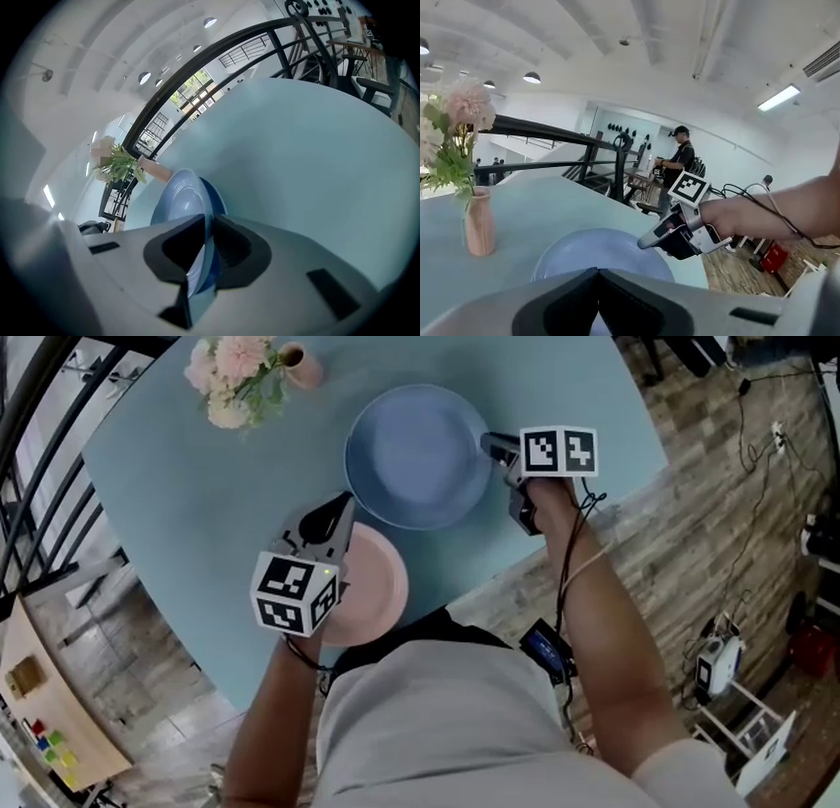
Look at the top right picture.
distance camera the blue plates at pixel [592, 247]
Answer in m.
~0.298 meters
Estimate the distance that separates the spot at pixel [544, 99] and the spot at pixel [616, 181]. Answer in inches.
~207.9 inches
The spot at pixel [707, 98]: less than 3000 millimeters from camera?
no
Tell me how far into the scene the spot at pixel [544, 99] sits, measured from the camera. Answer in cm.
~479.0 centimeters
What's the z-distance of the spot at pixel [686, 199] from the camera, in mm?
~283 millimeters
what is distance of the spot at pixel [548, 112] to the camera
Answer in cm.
~481.4 centimeters
